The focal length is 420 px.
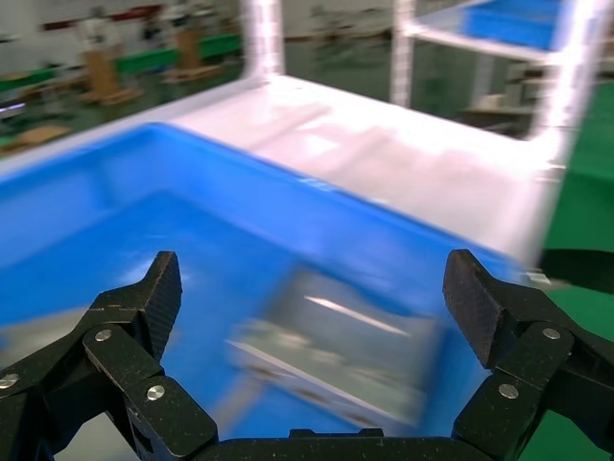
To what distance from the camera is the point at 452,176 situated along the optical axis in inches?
21.47

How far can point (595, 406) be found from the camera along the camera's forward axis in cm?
10.3

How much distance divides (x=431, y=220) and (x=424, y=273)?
0.141 meters

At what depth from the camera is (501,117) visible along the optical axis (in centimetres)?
207.2

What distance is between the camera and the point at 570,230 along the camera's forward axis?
147.4cm

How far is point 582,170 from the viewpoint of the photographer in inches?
55.23

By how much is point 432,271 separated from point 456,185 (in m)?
0.225

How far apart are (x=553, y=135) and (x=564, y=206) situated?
102.6 cm

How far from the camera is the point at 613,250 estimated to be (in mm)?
1449

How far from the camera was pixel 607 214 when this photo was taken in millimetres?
1413

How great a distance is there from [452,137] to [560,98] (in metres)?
0.139

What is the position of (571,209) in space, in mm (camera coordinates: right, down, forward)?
(884, -69, 1449)

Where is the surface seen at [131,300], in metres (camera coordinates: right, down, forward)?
(-0.053, 0.021, 0.123)

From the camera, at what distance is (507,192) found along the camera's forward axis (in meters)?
0.510

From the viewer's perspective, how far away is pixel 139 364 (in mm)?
95

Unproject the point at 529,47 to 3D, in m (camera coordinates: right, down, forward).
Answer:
(0.514, -0.425, 1.001)

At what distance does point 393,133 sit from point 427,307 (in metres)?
0.340
